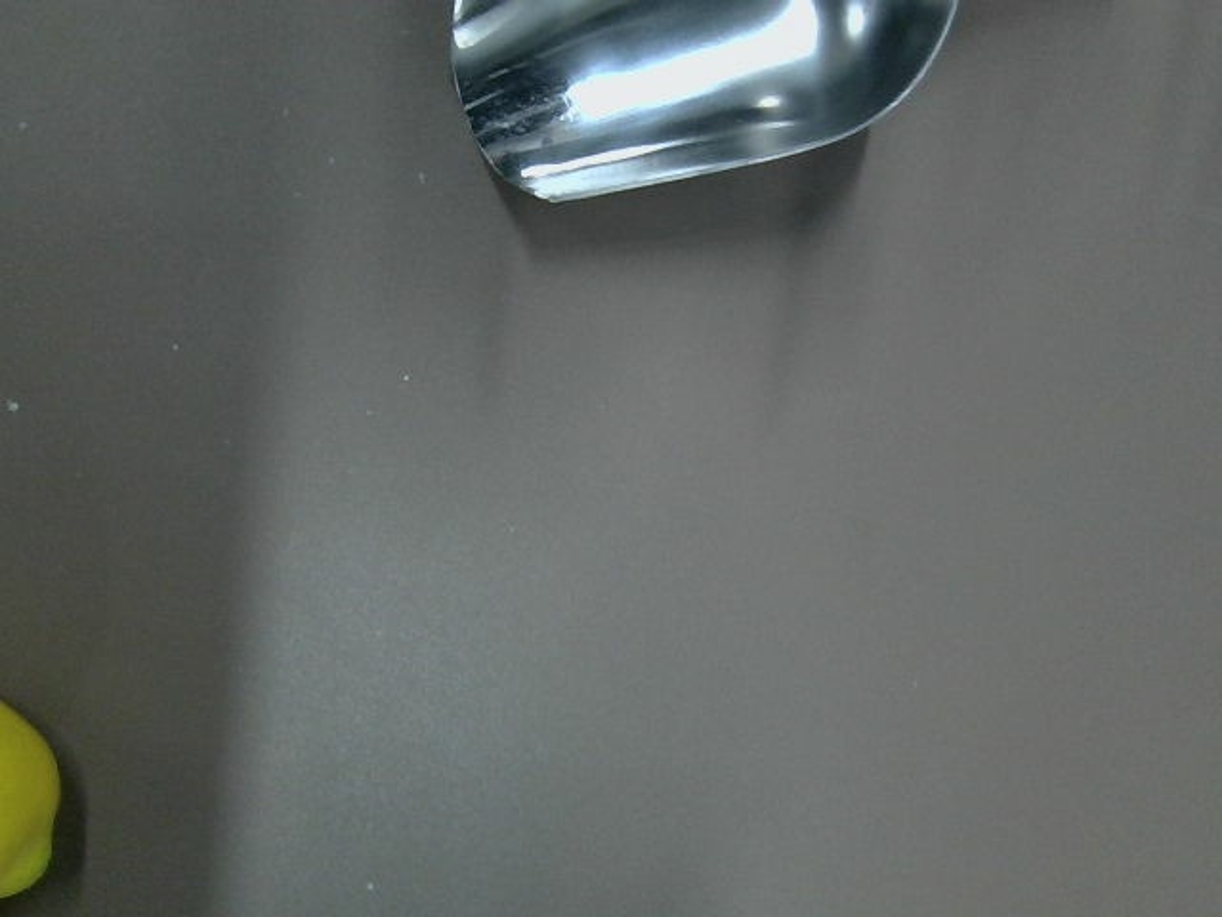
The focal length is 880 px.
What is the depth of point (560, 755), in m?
0.320
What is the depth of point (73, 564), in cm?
28.3
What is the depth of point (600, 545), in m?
0.309
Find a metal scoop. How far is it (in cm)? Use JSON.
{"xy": [592, 96], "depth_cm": 27.0}
